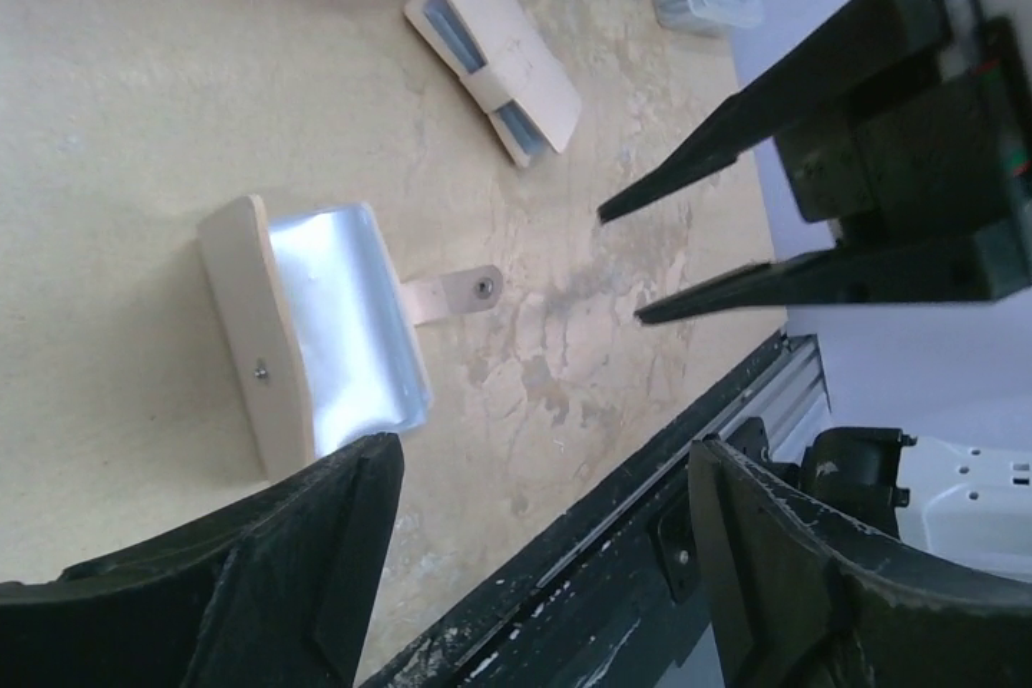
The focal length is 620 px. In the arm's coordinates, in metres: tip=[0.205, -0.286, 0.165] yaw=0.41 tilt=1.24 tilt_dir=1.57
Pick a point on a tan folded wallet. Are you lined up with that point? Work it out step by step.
Tan folded wallet: at (496, 72)
Going straight down, the gripper lands at: (271, 458)
Gap right in the picture ≈ 0.079 m
Gap up in the picture ≈ 0.199 m
Picture right, in the arm's axes = (cos(yaw), sin(yaw)) = (cos(0.41), sin(0.41)) = (0.917, 0.399)
Picture up, in the arm's axes = (-sin(yaw), cos(yaw)) = (-0.399, 0.917)
Move = gap right × picture right + gap up × picture up = 0.079 × (0.917, 0.399) + 0.199 × (-0.399, 0.917) = (-0.007, 0.214) m
Target = tip + move = (0.205, -0.286) + (-0.007, 0.214) = (0.198, -0.072) m
Length of the move = √((-0.007)² + 0.214²) = 0.214 m
Lined up (within 0.02 m)? 0.214 ≥ 0.02, so no
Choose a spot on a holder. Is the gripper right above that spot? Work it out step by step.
Holder: at (317, 337)
Going straight down, the gripper lands at: (271, 458)
Gap right in the picture ≈ 0.000 m
Gap up in the picture ≈ 0.046 m
Picture right, in the arm's axes = (cos(yaw), sin(yaw)) = (cos(0.41), sin(0.41)) = (0.917, 0.399)
Picture up, in the arm's axes = (-sin(yaw), cos(yaw)) = (-0.399, 0.917)
Move = gap right × picture right + gap up × picture up = 0.000 × (0.917, 0.399) + 0.046 × (-0.399, 0.917) = (-0.018, 0.042) m
Target = tip + move = (0.205, -0.286) + (-0.018, 0.042) = (0.187, -0.244) m
Length of the move = √((-0.018)² + 0.042²) = 0.046 m
Lined up (within 0.02 m)? 0.046 ≥ 0.02, so no
